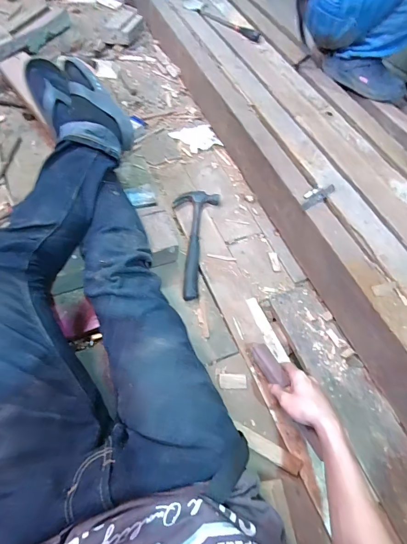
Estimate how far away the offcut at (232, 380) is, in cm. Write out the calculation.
Edges: (218, 381), (247, 381)
Real size across the view: about 5.6 cm
Apparent size = 247 - 218 = 29 px
Focal length: about 320 px
Distance = focal length * real size / apparent size = 320 * 5.6 / 29 = 61.8 cm
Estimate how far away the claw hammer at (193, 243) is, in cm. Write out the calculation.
Edges: (210, 194), (184, 300)
Real size across the view: about 27.7 cm
Apparent size = sqrt((210 - 184)^2 + (300 - 194)^2) = 109 px
Distance = focal length * real size / apparent size = 320 * 27.7 / 109 = 81.3 cm
